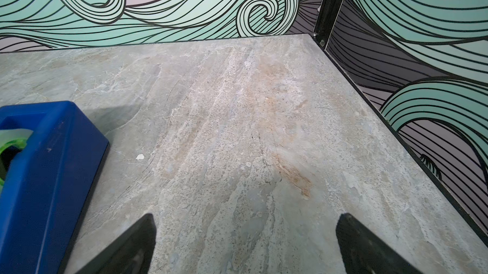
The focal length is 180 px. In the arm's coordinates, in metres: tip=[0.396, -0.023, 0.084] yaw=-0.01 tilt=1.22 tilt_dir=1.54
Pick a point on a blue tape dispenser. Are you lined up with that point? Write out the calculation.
Blue tape dispenser: pixel (35, 185)
Where the gripper would land if lowered vertically: (238, 256)
Error right in the picture: about -0.146 m
Error up in the picture: about 0.029 m
Picture right, in the arm's axes = (cos(yaw), sin(yaw)) = (cos(-0.01), sin(-0.01)) = (1.000, -0.010)
Picture up, in the arm's axes = (-sin(yaw), cos(yaw)) = (0.010, 1.000)
Move = error right * picture right + error up * picture up = -0.146 * (1.000, -0.010) + 0.029 * (0.010, 1.000) = (-0.146, 0.030) m
Goal = tip + move = (0.396, -0.023) + (-0.146, 0.030) = (0.250, 0.007) m
Distance to move = sqrt((-0.146)^2 + 0.030^2) = 0.149 m
Lined up (within 0.02 m)? 0.149 >= 0.02, so no
